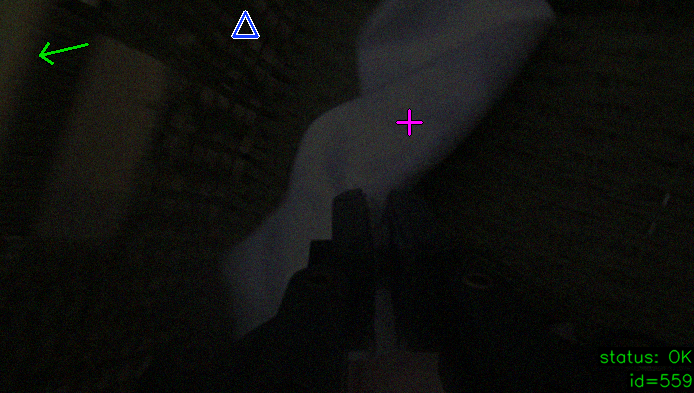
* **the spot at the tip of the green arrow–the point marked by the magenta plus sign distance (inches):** 4.8
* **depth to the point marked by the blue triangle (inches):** 7.1
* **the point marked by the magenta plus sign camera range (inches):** 5.0
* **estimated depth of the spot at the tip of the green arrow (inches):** 4.7
